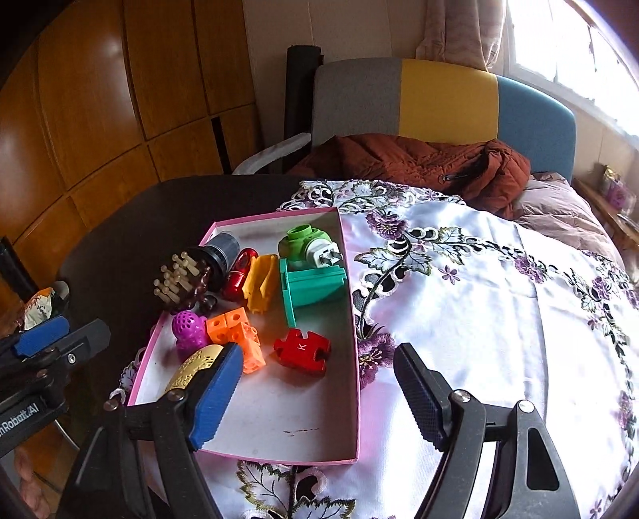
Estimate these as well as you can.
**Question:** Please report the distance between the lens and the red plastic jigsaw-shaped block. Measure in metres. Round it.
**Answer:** 0.19

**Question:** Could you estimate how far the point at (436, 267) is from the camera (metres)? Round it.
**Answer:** 0.27

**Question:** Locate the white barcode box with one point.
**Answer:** White barcode box not visible.

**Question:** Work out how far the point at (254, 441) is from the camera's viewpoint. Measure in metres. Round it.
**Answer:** 0.15

